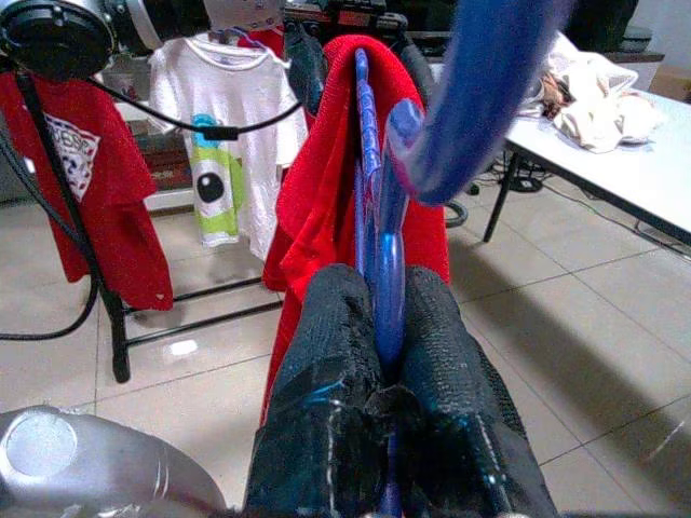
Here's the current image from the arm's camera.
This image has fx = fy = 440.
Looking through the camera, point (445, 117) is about 49mm away.
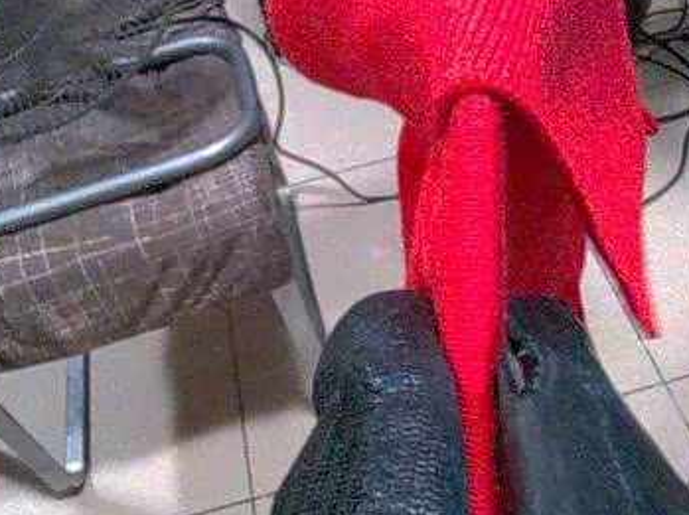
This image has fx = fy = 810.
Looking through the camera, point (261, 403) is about 1109mm away.
